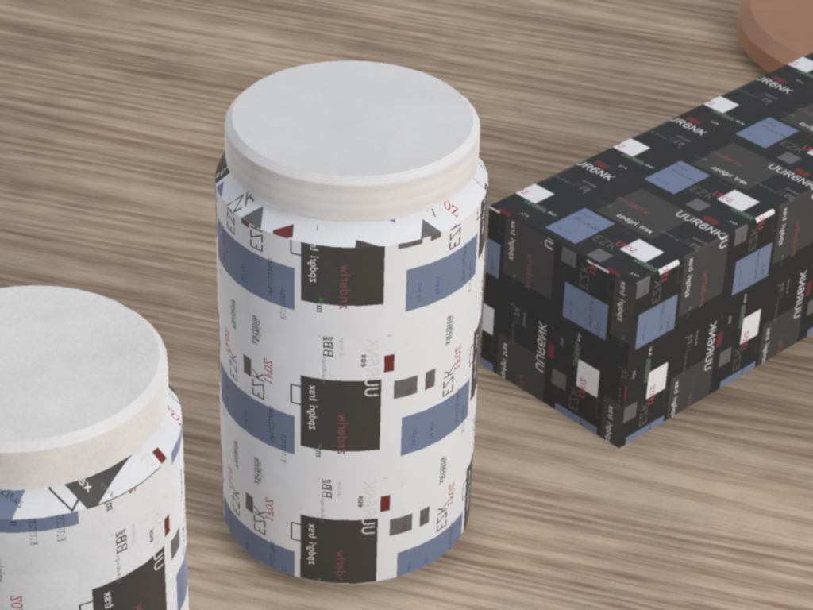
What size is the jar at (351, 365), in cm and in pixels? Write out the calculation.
Physical span ≈ 16.1 cm
Endpoints: (351, 61), (351, 584)
Apparent span = 584 - 61 = 523 px
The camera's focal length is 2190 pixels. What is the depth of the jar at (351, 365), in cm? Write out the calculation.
Depth = focal length · physical span / apparent span = 2190 · 16.1 / 523 = 67.4 cm
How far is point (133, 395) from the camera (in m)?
0.544
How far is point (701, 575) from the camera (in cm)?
69.6
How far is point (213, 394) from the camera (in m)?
0.771
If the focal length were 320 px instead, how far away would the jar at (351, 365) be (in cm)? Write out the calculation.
Depth = focal length · physical span / apparent span = 320 · 16.1 / 523 = 9.9 cm
